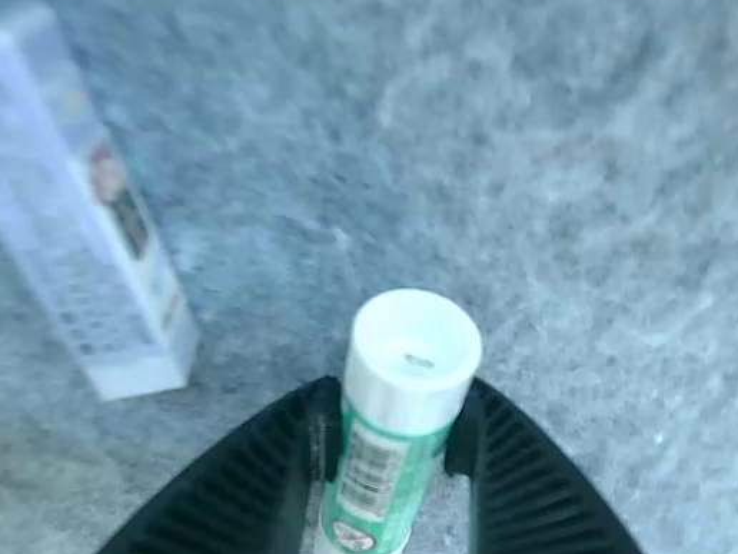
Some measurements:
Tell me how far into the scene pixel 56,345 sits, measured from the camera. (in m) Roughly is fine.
0.13 m
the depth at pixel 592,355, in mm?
135 mm
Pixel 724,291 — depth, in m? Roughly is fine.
0.13 m
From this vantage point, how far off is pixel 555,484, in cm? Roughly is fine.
10 cm
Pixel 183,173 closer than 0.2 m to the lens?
Yes
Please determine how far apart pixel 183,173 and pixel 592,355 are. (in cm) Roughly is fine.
9 cm
